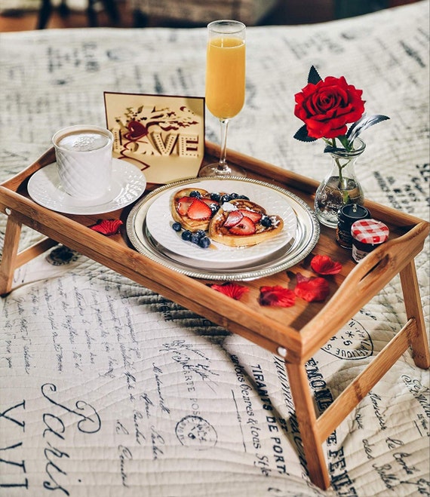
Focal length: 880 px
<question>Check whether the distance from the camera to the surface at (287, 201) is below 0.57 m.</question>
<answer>No</answer>
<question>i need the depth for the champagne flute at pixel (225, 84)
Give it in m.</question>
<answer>1.16</answer>
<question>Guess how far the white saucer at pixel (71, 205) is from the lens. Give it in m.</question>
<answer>1.08</answer>
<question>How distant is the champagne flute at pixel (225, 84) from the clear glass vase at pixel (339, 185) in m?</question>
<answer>0.22</answer>
